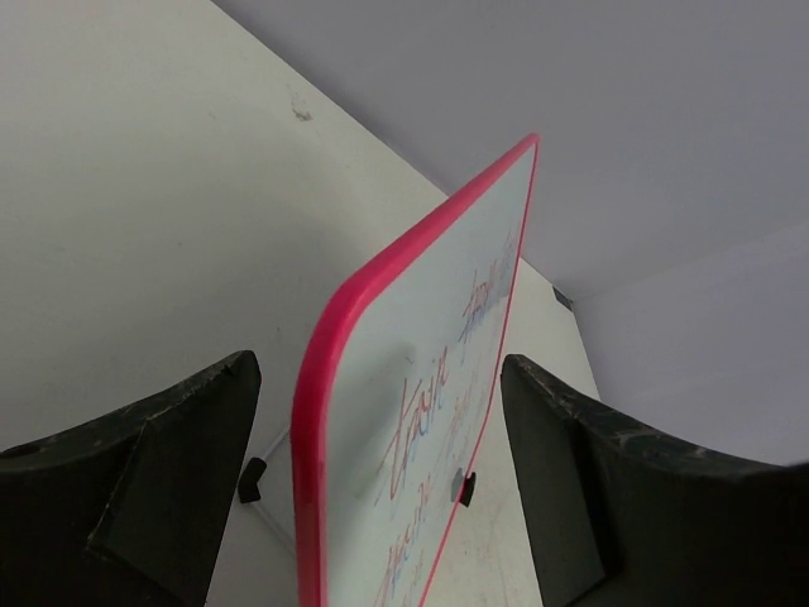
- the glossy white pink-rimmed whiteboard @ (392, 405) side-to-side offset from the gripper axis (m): 0.005 right
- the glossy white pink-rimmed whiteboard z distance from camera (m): 0.149
